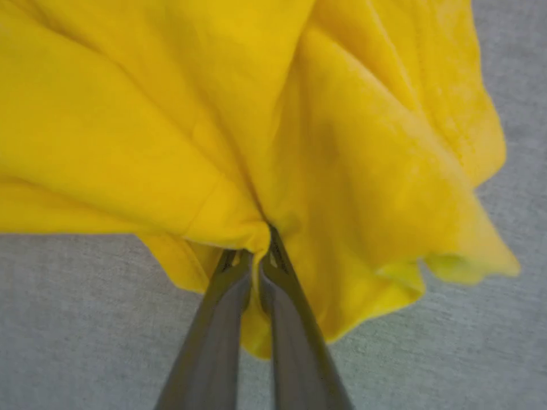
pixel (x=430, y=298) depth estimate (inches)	3.9
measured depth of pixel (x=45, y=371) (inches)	3.7
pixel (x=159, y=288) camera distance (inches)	3.8
